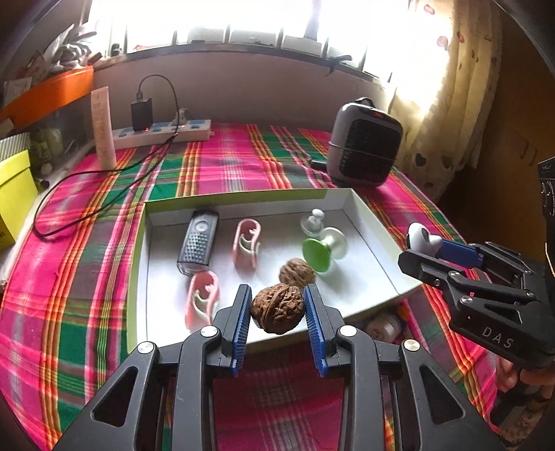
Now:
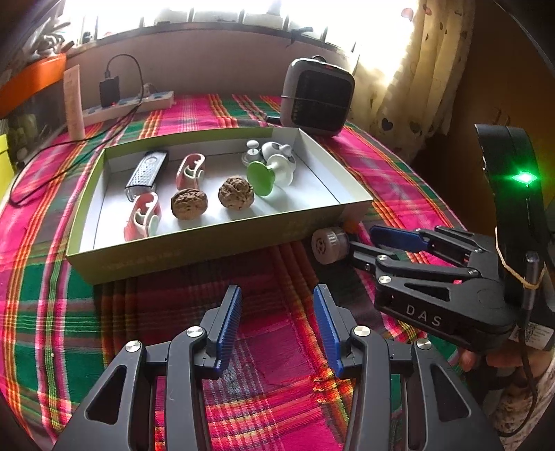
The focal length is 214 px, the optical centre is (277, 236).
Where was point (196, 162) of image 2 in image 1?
[252, 232]
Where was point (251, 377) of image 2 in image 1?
[308, 445]
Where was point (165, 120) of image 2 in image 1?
[206, 158]
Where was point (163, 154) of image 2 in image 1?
[214, 218]
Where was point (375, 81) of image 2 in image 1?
[410, 114]
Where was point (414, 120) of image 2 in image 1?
[447, 155]
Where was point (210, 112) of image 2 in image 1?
[252, 151]
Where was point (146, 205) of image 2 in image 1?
[206, 288]
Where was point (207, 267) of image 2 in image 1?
[272, 354]
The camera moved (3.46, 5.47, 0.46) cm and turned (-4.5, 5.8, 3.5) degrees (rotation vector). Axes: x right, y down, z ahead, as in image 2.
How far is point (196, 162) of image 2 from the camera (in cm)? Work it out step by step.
In image 1: (252, 232)
Lens distortion: too large to triangulate
Depth ≈ 18.9 cm
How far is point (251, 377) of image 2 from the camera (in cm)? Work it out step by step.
In image 1: (308, 445)
Lens distortion: too large to triangulate
Depth ≈ 10.1 cm
